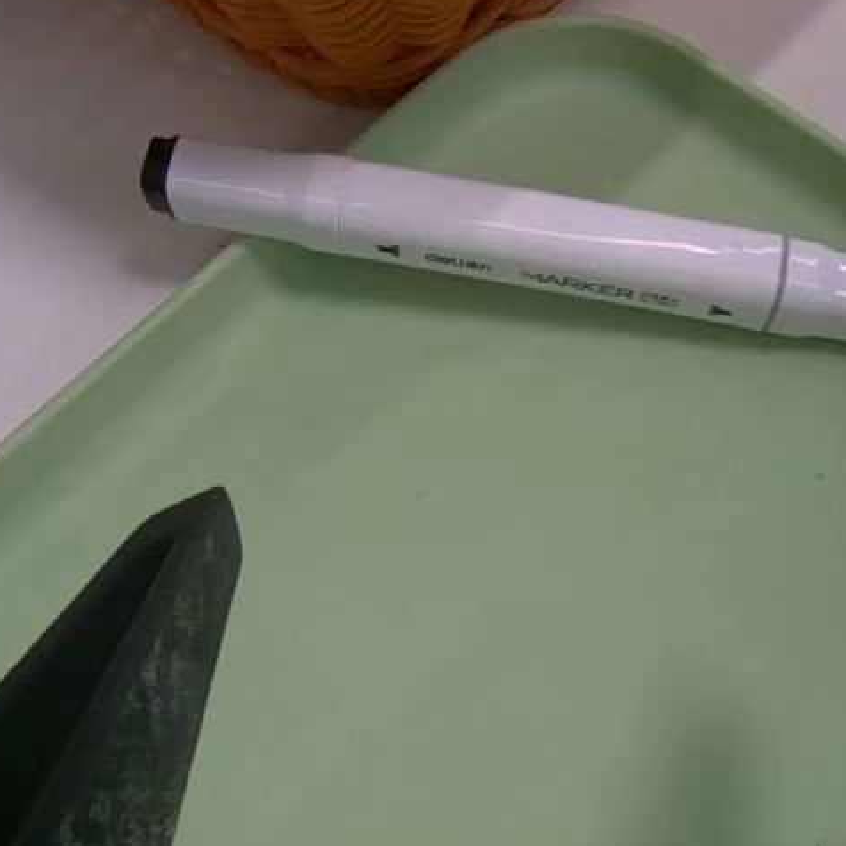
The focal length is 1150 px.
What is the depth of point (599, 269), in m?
0.20
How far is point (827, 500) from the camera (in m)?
0.21
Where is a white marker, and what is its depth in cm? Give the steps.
Pixel: (710, 271)
Endpoints: (549, 289), (566, 196)
Size in the image = √((566 − 549)² + (289 − 196)²) = 95 px
Actual size ≈ 1.7 cm
Depth = focal length × actual size ÷ size in the image = 1150 × 1.7 ÷ 95 = 20.6 cm
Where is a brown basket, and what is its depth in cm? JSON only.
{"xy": [347, 0], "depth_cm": 19.6}
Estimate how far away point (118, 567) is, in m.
0.10
